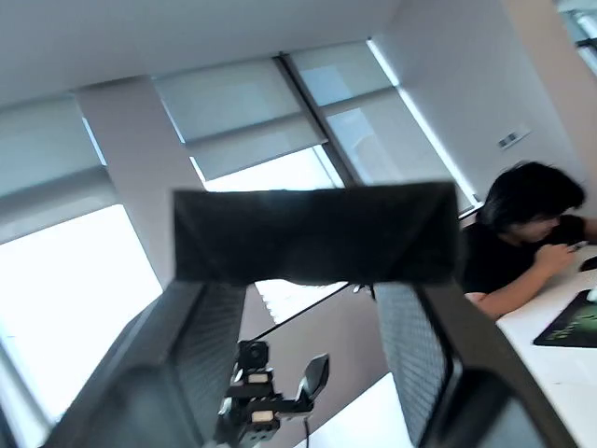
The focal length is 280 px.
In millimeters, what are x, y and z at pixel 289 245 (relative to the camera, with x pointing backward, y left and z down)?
(-61, 3, 2)

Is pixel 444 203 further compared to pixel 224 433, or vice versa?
pixel 224 433

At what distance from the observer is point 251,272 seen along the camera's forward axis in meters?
0.06

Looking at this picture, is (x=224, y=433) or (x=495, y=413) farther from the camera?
(x=224, y=433)

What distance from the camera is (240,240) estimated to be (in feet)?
0.20

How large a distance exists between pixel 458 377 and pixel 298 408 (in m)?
0.29

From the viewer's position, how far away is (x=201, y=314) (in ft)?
0.21

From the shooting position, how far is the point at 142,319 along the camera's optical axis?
0.06 metres

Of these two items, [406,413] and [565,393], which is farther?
[565,393]

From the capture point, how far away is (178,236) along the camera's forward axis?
6.2 centimetres

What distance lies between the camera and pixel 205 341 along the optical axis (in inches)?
2.69

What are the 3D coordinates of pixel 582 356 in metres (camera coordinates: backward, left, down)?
(-0.532, -0.534, 0.226)

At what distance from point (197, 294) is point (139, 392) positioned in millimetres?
21

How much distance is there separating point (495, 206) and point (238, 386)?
1.04 meters

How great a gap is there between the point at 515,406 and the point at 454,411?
1.4 centimetres

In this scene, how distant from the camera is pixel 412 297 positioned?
2.69 inches

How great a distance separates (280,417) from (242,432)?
4.2cm

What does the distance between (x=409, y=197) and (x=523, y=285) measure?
3.474 ft

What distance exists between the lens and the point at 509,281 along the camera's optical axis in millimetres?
938

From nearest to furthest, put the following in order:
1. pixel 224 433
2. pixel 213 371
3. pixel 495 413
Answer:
pixel 495 413 → pixel 213 371 → pixel 224 433

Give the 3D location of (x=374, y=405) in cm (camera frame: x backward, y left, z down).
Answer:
(-73.8, -18.6, 43.6)

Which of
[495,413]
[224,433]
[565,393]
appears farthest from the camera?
[565,393]

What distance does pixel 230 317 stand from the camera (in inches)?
3.20
